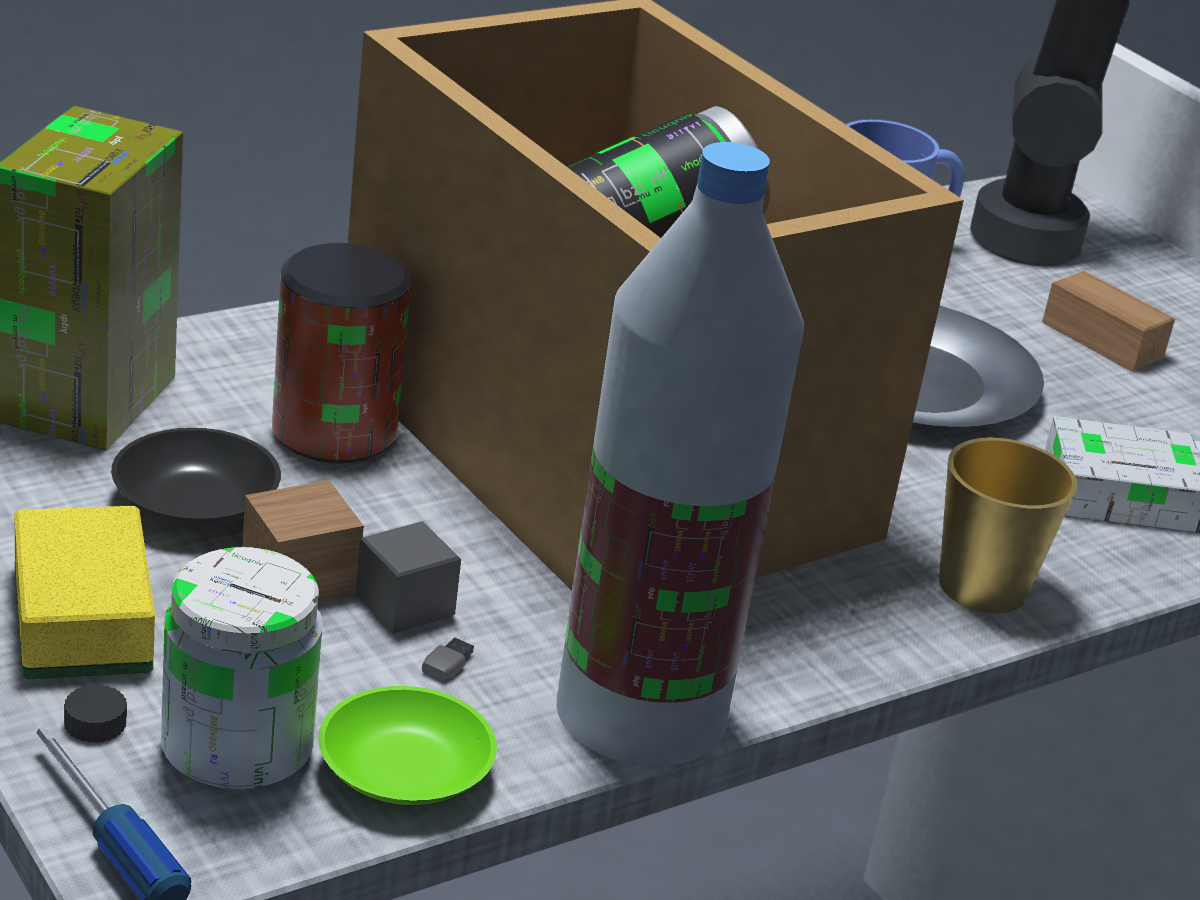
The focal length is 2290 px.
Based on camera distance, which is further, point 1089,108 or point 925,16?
point 925,16

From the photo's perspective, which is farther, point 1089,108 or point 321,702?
point 1089,108

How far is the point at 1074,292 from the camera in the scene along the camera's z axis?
5.159ft

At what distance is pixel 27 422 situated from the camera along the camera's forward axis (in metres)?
1.318

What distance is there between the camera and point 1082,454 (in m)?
1.389

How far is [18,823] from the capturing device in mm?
1043

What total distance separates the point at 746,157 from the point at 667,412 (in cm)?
11.9

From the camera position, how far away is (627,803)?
3.710 feet

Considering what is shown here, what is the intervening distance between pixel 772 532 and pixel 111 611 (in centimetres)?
36.9

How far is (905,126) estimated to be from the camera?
64.12 inches

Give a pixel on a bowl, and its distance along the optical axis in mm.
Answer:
(193, 476), 1295 mm

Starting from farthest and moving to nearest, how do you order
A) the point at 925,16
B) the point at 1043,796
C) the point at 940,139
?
the point at 925,16
the point at 940,139
the point at 1043,796

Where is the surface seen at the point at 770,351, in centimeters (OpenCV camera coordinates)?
(7.6, -4.4, 102.2)

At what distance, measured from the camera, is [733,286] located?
1011 millimetres

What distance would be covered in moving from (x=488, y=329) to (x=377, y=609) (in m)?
0.173

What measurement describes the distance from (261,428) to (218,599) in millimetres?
322

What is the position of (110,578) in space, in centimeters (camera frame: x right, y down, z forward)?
(-24.5, 6.4, 114.8)

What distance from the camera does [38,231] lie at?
1252 millimetres

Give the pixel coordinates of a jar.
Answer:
(241, 668)
